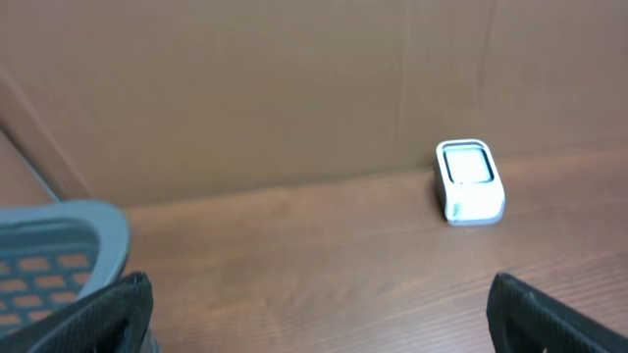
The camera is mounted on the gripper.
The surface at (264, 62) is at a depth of 20.9 in.
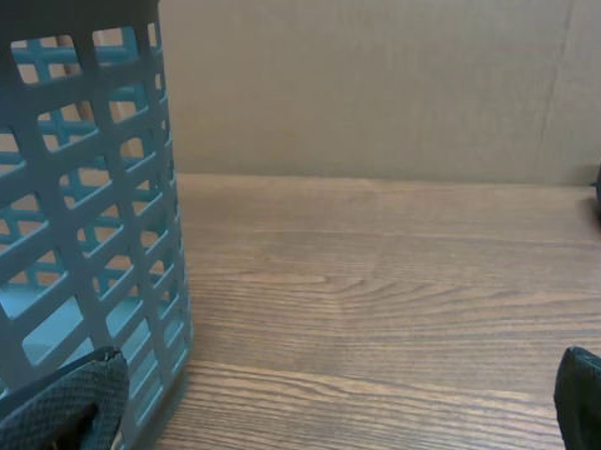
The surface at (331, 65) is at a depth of 22.7 in.
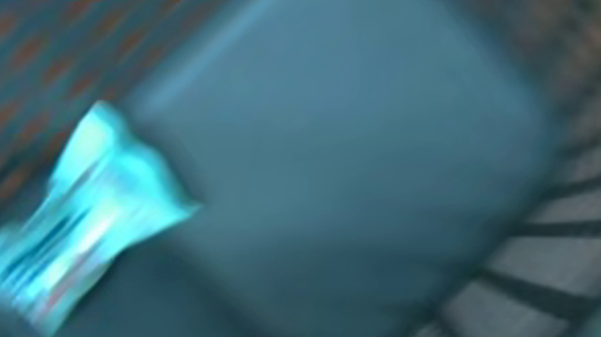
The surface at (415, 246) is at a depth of 16.3 in.
